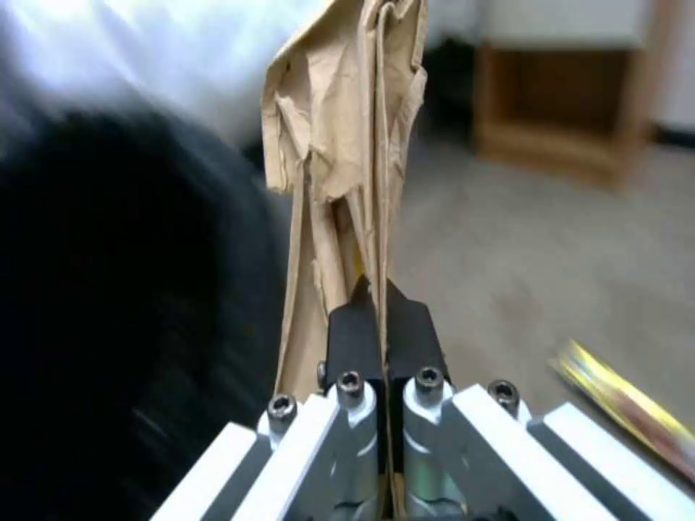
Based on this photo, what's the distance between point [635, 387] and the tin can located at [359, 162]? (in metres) This photo doesn't show any tin can.
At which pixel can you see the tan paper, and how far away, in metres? [340, 152], 0.142 metres
